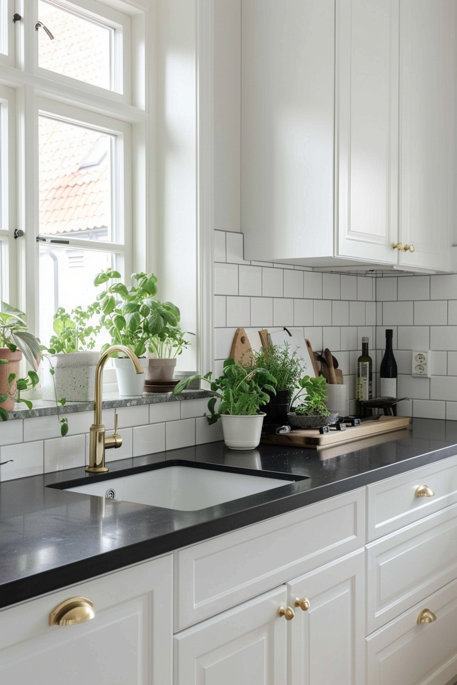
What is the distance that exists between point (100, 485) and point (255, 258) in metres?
1.06

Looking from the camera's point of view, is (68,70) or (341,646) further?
(68,70)

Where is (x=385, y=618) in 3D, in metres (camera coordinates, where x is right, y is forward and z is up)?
(0.44, 2.01, -0.78)

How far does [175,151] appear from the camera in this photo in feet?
7.91

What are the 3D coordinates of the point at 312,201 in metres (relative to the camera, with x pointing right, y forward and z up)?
(0.28, 2.39, 0.47)

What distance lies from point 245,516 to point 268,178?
1.41 m

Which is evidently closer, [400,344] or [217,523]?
[217,523]

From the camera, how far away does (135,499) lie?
1.93 m

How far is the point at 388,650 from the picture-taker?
2.03 m

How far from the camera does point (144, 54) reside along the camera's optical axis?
2404 millimetres

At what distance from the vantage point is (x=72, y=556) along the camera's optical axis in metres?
1.13

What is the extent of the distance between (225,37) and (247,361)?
114cm

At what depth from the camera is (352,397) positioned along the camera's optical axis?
3.14m

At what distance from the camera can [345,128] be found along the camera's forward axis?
7.82 feet

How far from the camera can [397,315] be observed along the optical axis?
10.6 ft

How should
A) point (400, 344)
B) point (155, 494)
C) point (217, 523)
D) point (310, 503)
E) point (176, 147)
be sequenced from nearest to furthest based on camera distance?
1. point (217, 523)
2. point (310, 503)
3. point (155, 494)
4. point (176, 147)
5. point (400, 344)

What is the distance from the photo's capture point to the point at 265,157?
251 centimetres

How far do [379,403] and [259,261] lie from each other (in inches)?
31.5

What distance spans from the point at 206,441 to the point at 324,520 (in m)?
0.71

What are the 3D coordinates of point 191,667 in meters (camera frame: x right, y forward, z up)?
(-0.07, 1.36, -0.62)

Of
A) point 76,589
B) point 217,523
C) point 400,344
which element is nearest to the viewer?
point 76,589

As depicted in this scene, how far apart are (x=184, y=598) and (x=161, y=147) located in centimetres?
160

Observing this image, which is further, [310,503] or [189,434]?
[189,434]
